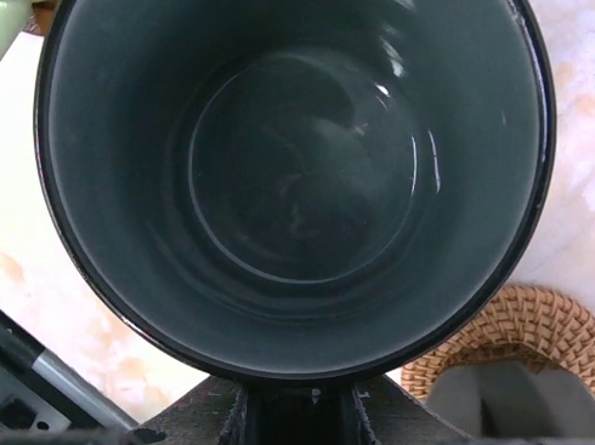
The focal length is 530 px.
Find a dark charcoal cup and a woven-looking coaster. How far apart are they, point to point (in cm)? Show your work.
Dark charcoal cup: at (293, 117), depth ≈ 13.5 cm
Woven-looking coaster: at (537, 329), depth ≈ 23.4 cm
Difference across the image ≈ 12.4 cm
Depth difference = 23.4 − 13.5 = 9.9 cm
Distance = √(difference across the image² + depth difference²) = √(12.4² + 9.9²) = 15.9 cm
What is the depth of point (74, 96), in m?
0.098
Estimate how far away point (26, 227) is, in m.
0.239
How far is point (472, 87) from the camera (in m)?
0.108
